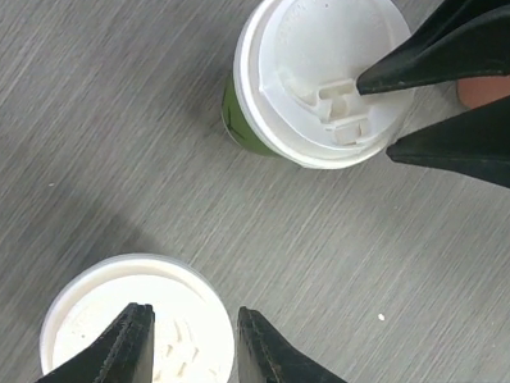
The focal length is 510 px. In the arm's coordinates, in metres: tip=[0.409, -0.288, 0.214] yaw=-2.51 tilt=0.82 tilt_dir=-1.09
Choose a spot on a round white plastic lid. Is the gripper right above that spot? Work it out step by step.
Round white plastic lid: pixel (324, 26)
Spot straight below the gripper: (168, 281)
Gap right in the image ≈ 0.070 m
Gap up in the image ≈ 0.113 m
Image right, in the arm's axes = (cos(yaw), sin(yaw)) = (cos(-2.51), sin(-2.51)) = (-0.807, -0.590)
Image up, in the arm's axes = (-sin(yaw), cos(yaw)) = (0.590, -0.807)
Move = gap right × image right + gap up × image up = 0.070 × (-0.807, -0.590) + 0.113 × (0.590, -0.807) = (0.010, -0.132) m
New position = tip + move = (0.409, -0.288) + (0.010, -0.132) = (0.419, -0.420) m
Distance to move = √(0.010² + (-0.132)²) = 0.132 m
Lined up (within 0.02 m)? 0.132 ≥ 0.02, so no
